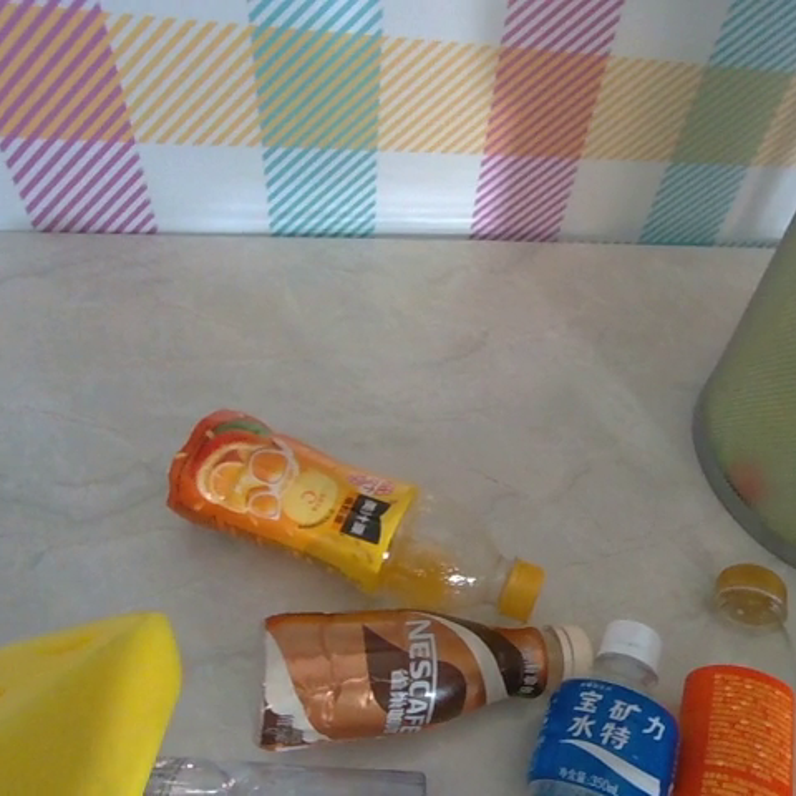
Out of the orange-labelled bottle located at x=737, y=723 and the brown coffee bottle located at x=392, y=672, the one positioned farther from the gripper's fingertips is the orange-labelled bottle.
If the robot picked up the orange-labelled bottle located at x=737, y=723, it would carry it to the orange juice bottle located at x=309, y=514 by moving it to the left in the frame.
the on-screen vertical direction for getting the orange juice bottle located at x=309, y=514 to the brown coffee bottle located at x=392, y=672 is down
